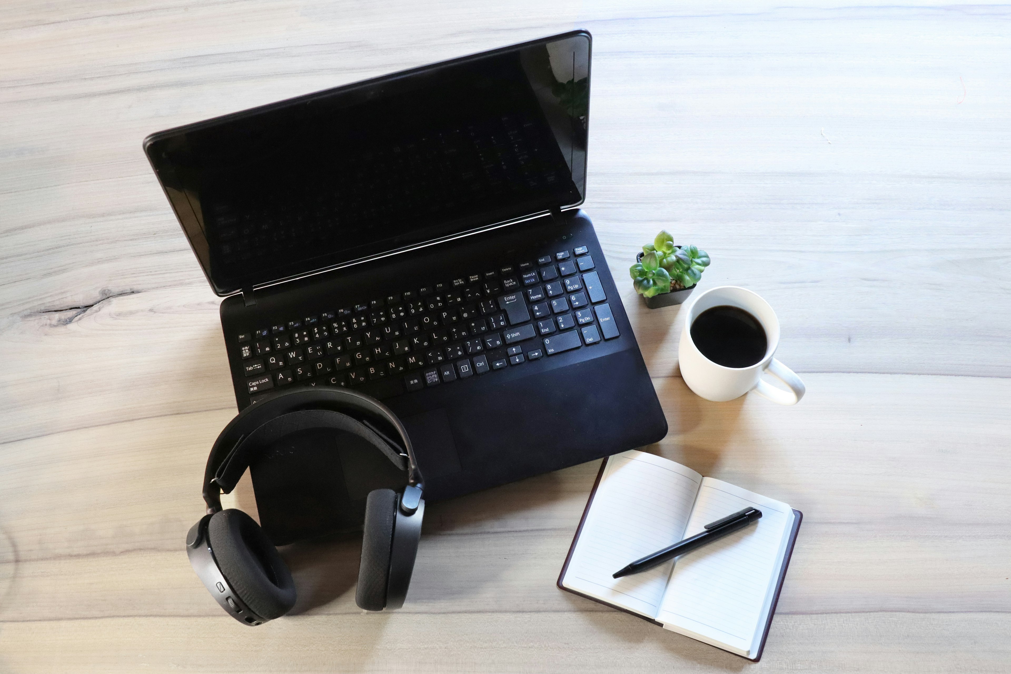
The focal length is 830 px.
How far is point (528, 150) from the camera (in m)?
0.746
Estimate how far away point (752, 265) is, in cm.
83.1
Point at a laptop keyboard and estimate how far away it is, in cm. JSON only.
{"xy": [438, 330], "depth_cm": 78.8}
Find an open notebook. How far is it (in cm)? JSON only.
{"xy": [695, 577], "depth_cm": 72.2}
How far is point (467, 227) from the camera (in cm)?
80.8
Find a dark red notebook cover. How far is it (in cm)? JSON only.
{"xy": [652, 620], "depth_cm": 71.7}
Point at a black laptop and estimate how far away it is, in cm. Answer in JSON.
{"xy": [423, 258], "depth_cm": 82.0}
